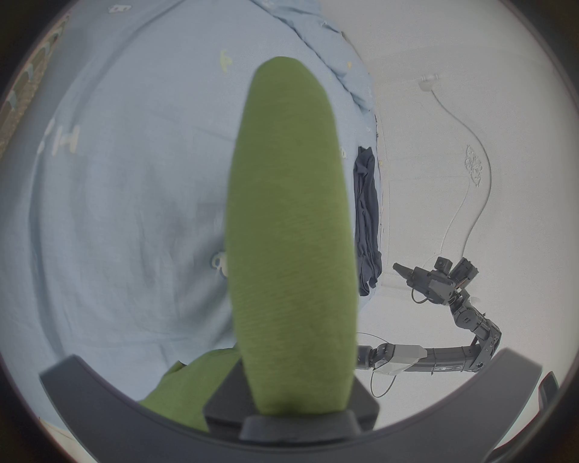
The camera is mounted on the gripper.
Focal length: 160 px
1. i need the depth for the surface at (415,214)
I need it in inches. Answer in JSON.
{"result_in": 27.3}
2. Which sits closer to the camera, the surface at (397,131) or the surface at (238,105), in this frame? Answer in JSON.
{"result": "surface at (238,105)"}
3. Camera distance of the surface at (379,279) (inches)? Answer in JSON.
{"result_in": 30.8}
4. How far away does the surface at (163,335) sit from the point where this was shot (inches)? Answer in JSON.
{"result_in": 4.6}
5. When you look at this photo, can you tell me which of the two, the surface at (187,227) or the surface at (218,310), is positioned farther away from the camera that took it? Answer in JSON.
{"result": "surface at (218,310)"}
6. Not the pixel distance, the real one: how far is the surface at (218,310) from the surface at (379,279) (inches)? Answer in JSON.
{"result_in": 34.4}
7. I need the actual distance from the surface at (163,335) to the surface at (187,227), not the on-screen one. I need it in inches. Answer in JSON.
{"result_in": 4.8}
